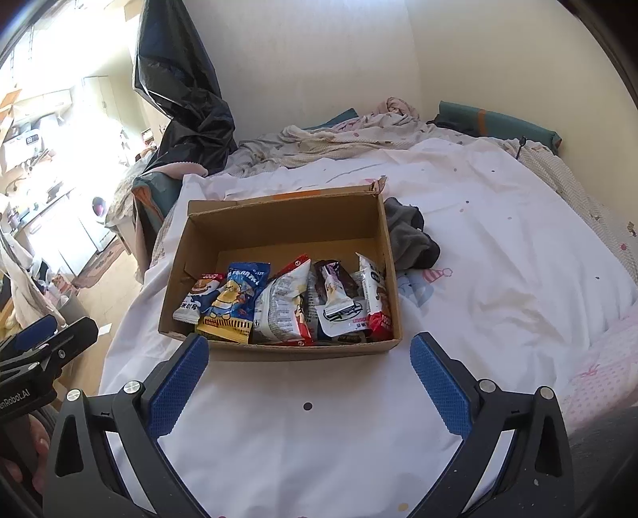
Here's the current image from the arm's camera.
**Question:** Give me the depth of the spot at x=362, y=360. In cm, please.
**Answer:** 27.9 cm

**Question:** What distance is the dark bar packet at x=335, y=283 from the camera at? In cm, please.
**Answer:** 27.0 cm

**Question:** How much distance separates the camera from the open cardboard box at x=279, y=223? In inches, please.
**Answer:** 13.9 in

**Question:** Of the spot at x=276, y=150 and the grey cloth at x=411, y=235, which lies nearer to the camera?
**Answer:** the grey cloth at x=411, y=235

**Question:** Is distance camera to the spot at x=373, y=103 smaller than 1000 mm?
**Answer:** no

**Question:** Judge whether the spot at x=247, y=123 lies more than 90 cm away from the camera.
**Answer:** yes

